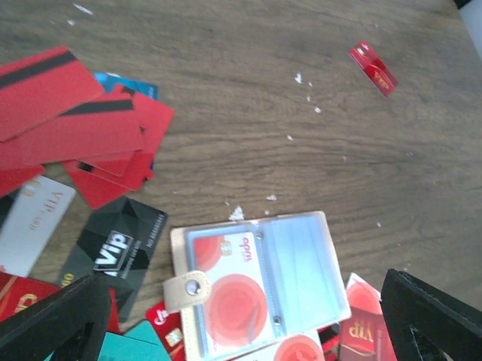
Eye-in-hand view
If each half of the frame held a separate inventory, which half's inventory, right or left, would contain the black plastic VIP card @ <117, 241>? left
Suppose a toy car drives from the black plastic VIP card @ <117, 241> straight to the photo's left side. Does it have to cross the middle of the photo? no
